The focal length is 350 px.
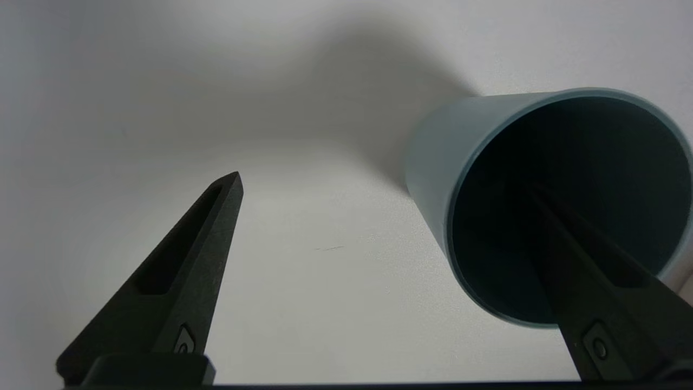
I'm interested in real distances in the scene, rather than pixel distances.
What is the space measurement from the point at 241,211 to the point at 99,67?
114 mm

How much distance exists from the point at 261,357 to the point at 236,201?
0.549 ft

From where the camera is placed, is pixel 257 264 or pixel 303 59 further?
pixel 257 264

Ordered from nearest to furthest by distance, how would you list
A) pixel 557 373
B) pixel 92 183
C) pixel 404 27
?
pixel 404 27 → pixel 92 183 → pixel 557 373

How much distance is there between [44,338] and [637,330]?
0.325 metres

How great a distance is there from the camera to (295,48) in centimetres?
19.4

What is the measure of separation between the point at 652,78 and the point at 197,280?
254 mm

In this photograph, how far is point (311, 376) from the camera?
0.803 feet

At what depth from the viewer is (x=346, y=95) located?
200mm

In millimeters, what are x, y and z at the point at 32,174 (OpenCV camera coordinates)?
(-190, -11, 212)

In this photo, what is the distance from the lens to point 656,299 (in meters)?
0.070

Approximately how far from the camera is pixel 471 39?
192mm

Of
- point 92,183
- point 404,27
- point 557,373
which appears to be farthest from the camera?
point 557,373

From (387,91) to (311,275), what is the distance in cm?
12.4

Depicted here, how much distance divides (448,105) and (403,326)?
14.6cm

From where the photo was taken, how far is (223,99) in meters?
0.200

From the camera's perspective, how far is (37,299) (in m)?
0.233

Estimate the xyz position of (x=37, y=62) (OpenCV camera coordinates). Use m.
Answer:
(-0.173, -0.074, 0.196)

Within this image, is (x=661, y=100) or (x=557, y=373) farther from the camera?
(x=557, y=373)

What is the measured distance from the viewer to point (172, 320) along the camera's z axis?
0.230 feet

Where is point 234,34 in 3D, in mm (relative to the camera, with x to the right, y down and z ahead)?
(-60, -87, 192)

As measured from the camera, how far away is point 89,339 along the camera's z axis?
0.209ft

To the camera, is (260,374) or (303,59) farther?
(260,374)
